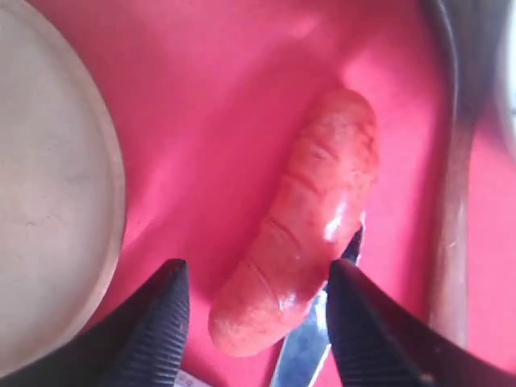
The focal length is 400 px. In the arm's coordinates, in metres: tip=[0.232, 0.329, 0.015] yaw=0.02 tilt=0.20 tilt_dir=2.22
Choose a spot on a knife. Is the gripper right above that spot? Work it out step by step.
Knife: pixel (301, 359)
Spot straight below the gripper: (262, 283)
Gap right in the picture ≈ 0.014 m
Gap up in the picture ≈ -0.039 m
Picture right, in the arm's axes = (cos(yaw), sin(yaw)) = (cos(0.02), sin(0.02)) = (1.000, 0.020)
Picture up, in the arm's axes = (-sin(yaw), cos(yaw)) = (-0.020, 1.000)
Move = gap right * picture right + gap up * picture up = 0.014 * (1.000, 0.020) + (-0.039) * (-0.020, 1.000) = (0.015, -0.039) m
Goal = tip + move = (0.232, 0.329) + (0.015, -0.039) = (0.247, 0.290) m
Distance to move = sqrt(0.015^2 + (-0.039)^2) = 0.042 m
Lined up (within 0.02 m)? 0.042 >= 0.02, so no
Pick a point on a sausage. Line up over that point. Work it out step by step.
Sausage: pixel (307, 226)
Spot straight below the gripper: (262, 283)
Gap right in the picture ≈ 0.013 m
Gap up in the picture ≈ 0.020 m
Picture right, in the arm's axes = (cos(yaw), sin(yaw)) = (cos(0.02), sin(0.02)) = (1.000, 0.020)
Picture up, in the arm's axes = (-sin(yaw), cos(yaw)) = (-0.020, 1.000)
Move = gap right * picture right + gap up * picture up = 0.013 * (1.000, 0.020) + 0.020 * (-0.020, 1.000) = (0.013, 0.020) m
Goal = tip + move = (0.232, 0.329) + (0.013, 0.020) = (0.245, 0.349) m
Distance to move = sqrt(0.013^2 + 0.020^2) = 0.024 m
Lined up to begin with (within 0.02 m)? 0.024 >= 0.02, so no
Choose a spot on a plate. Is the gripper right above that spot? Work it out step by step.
Plate: pixel (48, 201)
Spot straight below the gripper: (262, 283)
Gap right in the picture ≈ -0.079 m
Gap up in the picture ≈ 0.019 m
Picture right, in the arm's axes = (cos(yaw), sin(yaw)) = (cos(0.02), sin(0.02)) = (1.000, 0.020)
Picture up, in the arm's axes = (-sin(yaw), cos(yaw)) = (-0.020, 1.000)
Move = gap right * picture right + gap up * picture up = -0.079 * (1.000, 0.020) + 0.019 * (-0.020, 1.000) = (-0.079, 0.017) m
Goal = tip + move = (0.232, 0.329) + (-0.079, 0.017) = (0.153, 0.346) m
Distance to move = sqrt((-0.079)^2 + 0.017^2) = 0.081 m
Lined up (within 0.02 m)? 0.081 >= 0.02, so no
